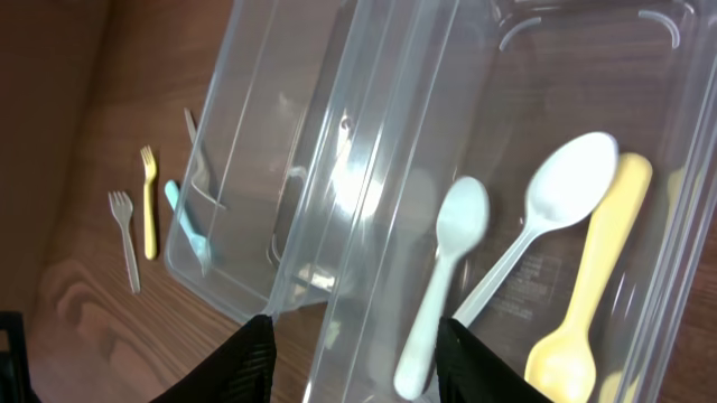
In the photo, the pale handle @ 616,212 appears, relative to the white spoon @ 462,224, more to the right.
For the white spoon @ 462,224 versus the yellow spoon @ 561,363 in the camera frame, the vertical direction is up.
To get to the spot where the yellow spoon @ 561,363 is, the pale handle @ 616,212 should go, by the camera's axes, 1.2 in left, 3.3 in down and 0.0 in forward.
